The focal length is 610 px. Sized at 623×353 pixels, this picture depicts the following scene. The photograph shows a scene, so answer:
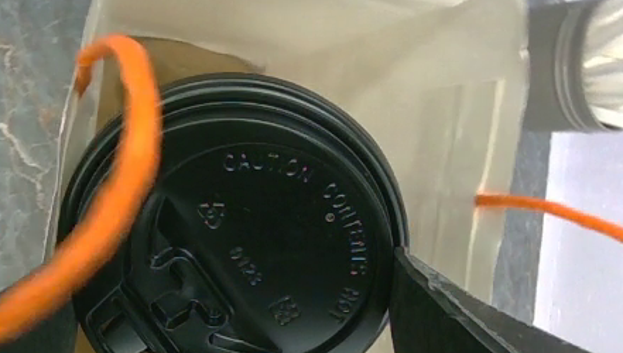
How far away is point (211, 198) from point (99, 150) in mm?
29

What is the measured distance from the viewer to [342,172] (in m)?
0.140

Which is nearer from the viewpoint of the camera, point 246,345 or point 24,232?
point 246,345

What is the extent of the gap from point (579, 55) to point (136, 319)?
417 mm

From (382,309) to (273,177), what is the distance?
0.140ft

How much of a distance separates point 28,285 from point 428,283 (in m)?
0.078

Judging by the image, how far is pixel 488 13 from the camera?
0.642 ft

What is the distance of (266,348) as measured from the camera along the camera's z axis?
14.6 cm

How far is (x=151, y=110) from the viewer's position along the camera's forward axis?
0.133 metres

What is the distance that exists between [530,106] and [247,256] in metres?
0.421

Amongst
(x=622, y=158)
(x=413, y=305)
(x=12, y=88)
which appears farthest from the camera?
(x=622, y=158)

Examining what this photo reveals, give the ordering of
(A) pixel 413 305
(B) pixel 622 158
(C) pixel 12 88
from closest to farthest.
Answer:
(A) pixel 413 305 → (C) pixel 12 88 → (B) pixel 622 158

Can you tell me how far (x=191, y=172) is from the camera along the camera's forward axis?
0.441 ft

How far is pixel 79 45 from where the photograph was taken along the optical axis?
0.385 m

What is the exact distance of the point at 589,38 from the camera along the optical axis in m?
0.460

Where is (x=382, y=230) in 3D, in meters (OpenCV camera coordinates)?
(0.016, 0.013, 0.144)

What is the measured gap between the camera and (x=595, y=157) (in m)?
0.726

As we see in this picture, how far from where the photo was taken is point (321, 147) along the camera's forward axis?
0.137 m

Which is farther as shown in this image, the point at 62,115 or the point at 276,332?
the point at 62,115

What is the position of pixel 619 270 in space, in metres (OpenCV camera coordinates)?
(0.332, 0.103, 0.701)

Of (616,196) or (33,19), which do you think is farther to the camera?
(616,196)

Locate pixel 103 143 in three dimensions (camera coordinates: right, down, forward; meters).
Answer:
(-0.049, -0.008, 0.139)

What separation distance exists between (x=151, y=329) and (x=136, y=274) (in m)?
0.014
